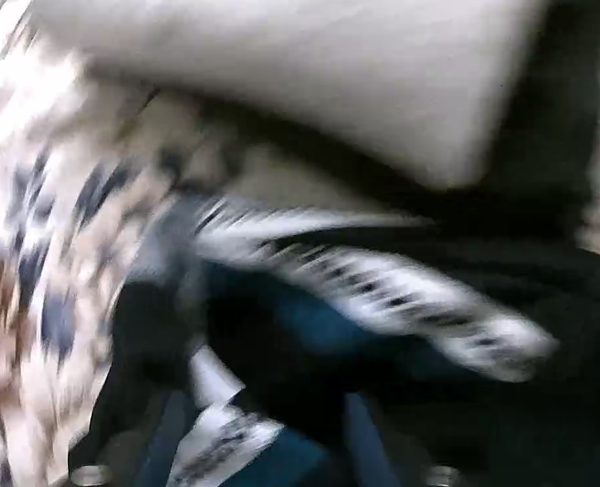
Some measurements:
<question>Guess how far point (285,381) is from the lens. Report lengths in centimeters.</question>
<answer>Its depth is about 14.8 centimeters.</answer>
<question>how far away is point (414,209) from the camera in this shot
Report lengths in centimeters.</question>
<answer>Point (414,209) sits about 17.2 centimeters away.</answer>
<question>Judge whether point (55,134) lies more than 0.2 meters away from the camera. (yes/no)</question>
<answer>Yes.</answer>
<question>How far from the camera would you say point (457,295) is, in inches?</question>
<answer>Roughly 5.2 inches from the viewpoint.</answer>
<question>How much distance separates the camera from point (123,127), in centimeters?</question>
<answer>The camera is 25.0 centimeters from point (123,127).</answer>
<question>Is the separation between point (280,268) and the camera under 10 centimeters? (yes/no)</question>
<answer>No.</answer>
